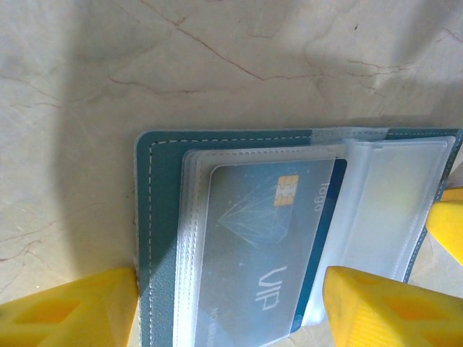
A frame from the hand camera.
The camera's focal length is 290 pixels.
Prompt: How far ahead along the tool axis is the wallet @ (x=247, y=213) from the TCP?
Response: About 0.8 centimeters

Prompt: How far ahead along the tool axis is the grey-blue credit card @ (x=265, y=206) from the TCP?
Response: About 1.1 centimeters

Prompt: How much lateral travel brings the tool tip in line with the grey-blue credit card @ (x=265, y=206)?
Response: Right: 1.2 centimeters

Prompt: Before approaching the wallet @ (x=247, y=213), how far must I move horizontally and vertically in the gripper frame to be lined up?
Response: Right: 0.5 centimeters, up: 2.1 centimeters

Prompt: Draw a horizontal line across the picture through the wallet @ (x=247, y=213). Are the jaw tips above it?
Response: No

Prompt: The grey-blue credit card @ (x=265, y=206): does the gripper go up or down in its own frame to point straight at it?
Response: Up

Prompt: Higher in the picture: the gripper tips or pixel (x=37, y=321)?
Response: The gripper tips

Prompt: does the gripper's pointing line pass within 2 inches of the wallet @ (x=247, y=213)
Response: Yes

